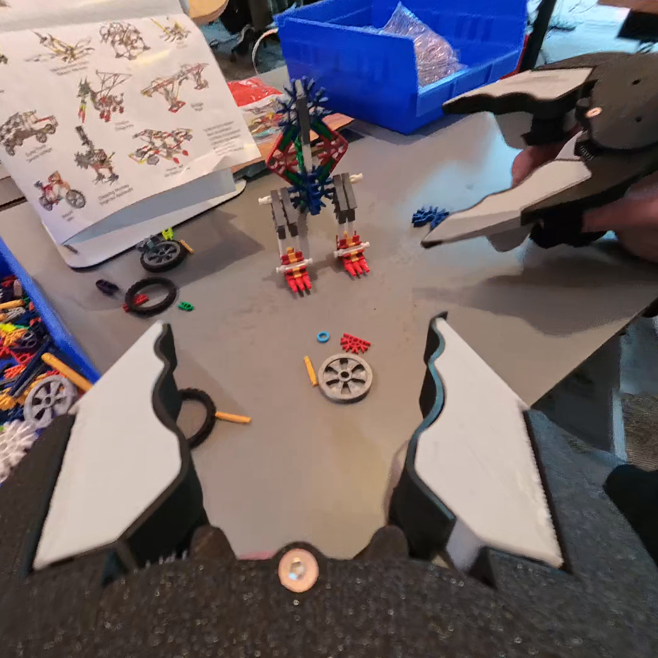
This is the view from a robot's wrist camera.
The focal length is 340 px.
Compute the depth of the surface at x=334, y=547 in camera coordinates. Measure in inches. 7.0 inches or so.
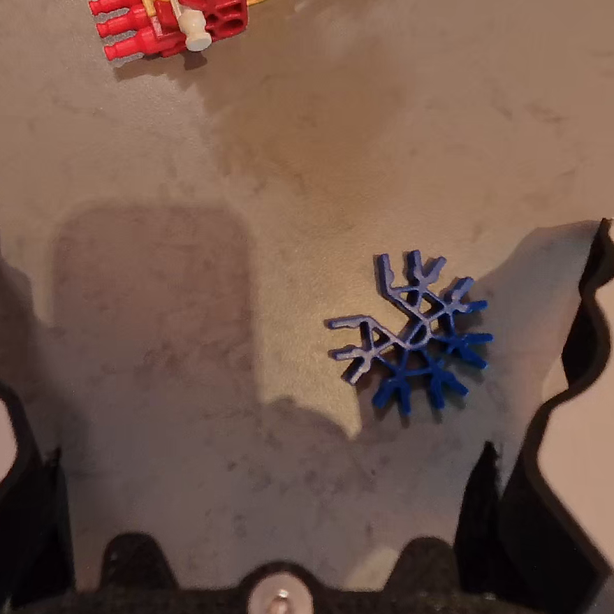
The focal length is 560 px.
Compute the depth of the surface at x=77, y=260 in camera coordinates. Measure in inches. 5.4 inches or so.
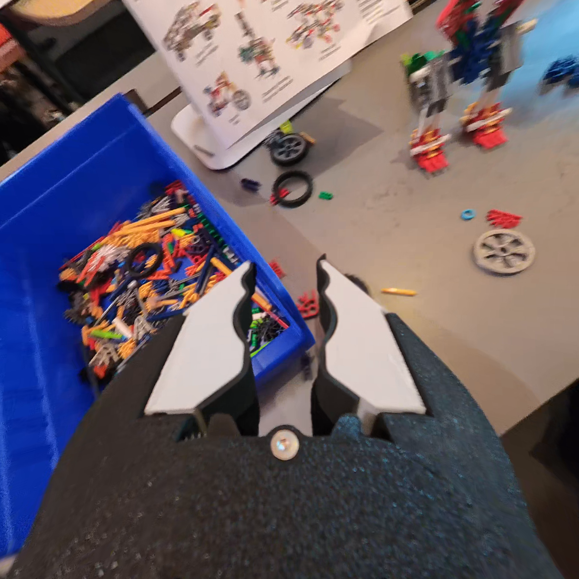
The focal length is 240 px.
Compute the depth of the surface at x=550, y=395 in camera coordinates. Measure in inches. 6.3 inches or so.
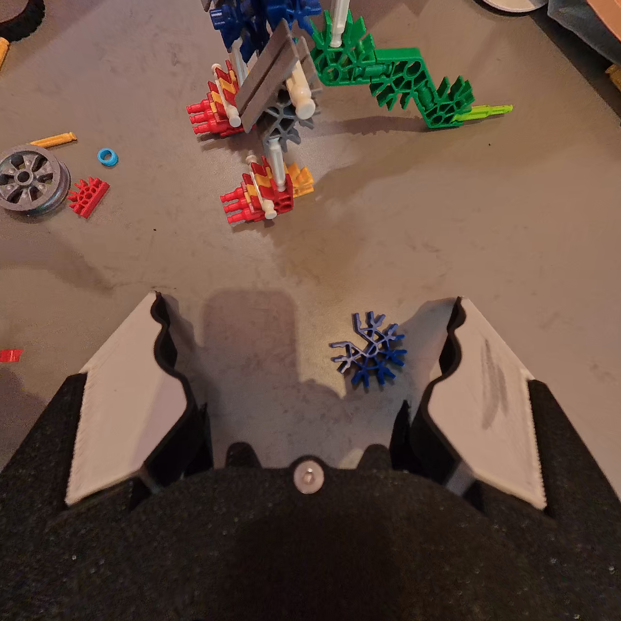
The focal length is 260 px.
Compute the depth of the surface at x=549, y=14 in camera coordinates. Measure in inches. 6.2 inches or so.
